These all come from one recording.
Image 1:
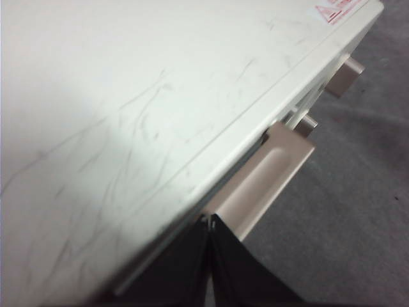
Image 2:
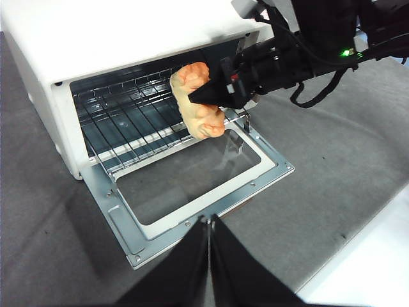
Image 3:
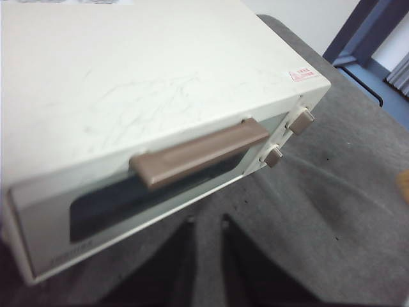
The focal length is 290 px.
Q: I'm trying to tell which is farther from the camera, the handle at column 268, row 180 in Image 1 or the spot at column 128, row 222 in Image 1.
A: Of the handle at column 268, row 180 in Image 1 and the spot at column 128, row 222 in Image 1, the more remote from the camera is the handle at column 268, row 180 in Image 1.
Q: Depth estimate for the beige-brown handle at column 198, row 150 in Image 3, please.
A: The beige-brown handle at column 198, row 150 in Image 3 is at a depth of 235 mm.
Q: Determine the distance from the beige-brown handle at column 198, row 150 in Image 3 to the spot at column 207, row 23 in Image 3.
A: The estimated distance from the spot at column 207, row 23 in Image 3 to the beige-brown handle at column 198, row 150 in Image 3 is 195 mm.
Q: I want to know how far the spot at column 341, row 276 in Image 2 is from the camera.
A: From where the picture was taken, the spot at column 341, row 276 in Image 2 is about 417 mm away.
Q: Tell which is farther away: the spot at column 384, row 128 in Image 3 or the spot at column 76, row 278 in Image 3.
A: Between the spot at column 384, row 128 in Image 3 and the spot at column 76, row 278 in Image 3, the one lying at greater depth is the spot at column 384, row 128 in Image 3.
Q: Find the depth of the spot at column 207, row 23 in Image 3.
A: The distance between the lens and the spot at column 207, row 23 in Image 3 is 354 mm.
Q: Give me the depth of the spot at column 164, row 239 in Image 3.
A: From where the picture was taken, the spot at column 164, row 239 in Image 3 is about 382 mm away.
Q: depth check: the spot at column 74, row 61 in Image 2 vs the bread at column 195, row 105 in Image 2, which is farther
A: Between the spot at column 74, row 61 in Image 2 and the bread at column 195, row 105 in Image 2, the object deeper in the scene is the bread at column 195, row 105 in Image 2.
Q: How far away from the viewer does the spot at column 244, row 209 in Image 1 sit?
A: The distance from the camera to the spot at column 244, row 209 in Image 1 is 137 mm.
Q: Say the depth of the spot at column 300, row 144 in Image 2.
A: The spot at column 300, row 144 in Image 2 is at a depth of 574 mm.
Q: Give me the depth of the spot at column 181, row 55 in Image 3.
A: The depth of the spot at column 181, row 55 in Image 3 is 290 mm.
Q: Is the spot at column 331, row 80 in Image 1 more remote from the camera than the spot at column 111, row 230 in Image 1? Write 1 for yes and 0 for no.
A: 1
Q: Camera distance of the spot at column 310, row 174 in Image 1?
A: The spot at column 310, row 174 in Image 1 sits 383 mm from the camera.
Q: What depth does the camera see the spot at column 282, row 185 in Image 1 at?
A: The camera's distance to the spot at column 282, row 185 in Image 1 comes out to 146 mm.
